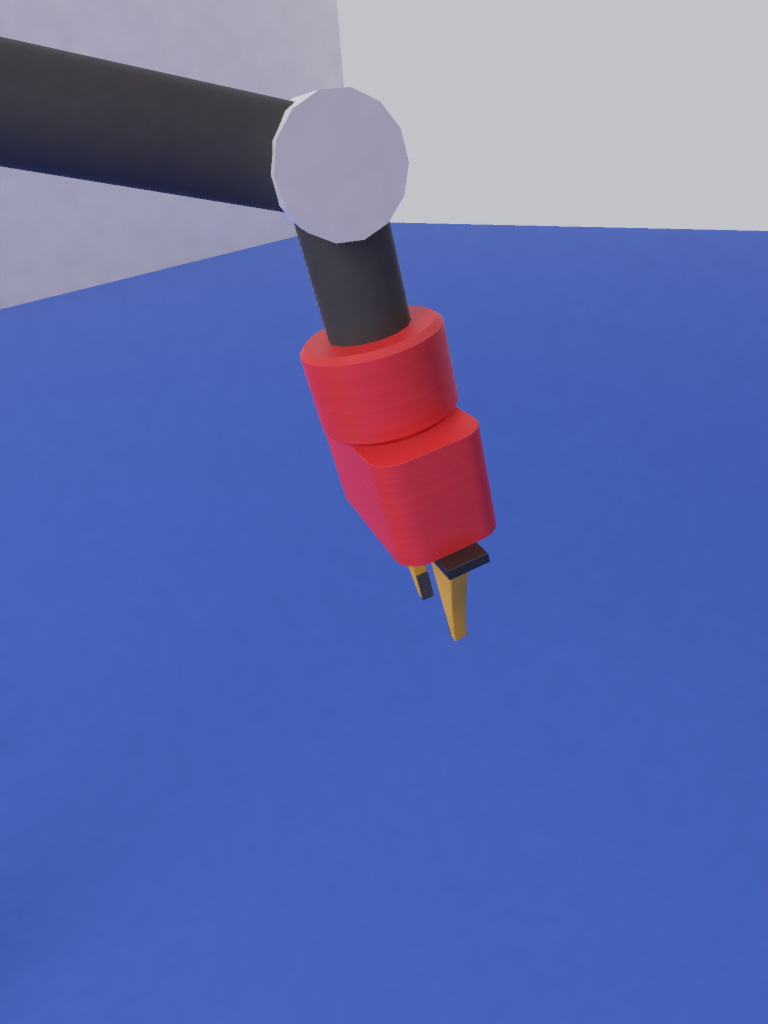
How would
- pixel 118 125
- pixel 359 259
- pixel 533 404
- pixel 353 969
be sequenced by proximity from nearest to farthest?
1. pixel 118 125
2. pixel 359 259
3. pixel 353 969
4. pixel 533 404

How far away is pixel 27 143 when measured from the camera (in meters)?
0.221

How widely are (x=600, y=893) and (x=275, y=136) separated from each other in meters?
0.637

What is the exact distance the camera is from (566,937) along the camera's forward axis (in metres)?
0.551

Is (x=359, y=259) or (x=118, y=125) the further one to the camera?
(x=359, y=259)

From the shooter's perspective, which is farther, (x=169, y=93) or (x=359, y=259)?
(x=359, y=259)

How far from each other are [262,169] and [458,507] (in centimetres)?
16.2

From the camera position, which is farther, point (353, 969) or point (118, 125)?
point (353, 969)

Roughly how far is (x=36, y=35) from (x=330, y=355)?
11.405 feet

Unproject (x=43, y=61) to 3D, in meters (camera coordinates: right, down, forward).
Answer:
(-0.113, -0.150, 0.214)

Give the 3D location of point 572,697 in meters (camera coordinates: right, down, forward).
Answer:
(0.227, 0.223, 0.774)

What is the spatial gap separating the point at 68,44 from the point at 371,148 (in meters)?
3.544

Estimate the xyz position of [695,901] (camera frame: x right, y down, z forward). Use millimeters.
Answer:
(275, 344, 568)

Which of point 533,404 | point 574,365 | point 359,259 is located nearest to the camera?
point 359,259

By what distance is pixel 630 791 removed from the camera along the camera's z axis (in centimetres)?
66.3

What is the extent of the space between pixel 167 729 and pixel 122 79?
710 millimetres

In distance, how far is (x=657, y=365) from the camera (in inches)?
67.66

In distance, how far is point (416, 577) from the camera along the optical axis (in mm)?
405

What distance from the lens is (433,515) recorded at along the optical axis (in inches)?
11.76

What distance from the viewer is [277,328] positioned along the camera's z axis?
2.304 meters

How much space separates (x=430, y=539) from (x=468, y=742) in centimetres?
49.8

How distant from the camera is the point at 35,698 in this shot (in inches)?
32.83

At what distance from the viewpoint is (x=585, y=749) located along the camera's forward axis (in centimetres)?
71.0
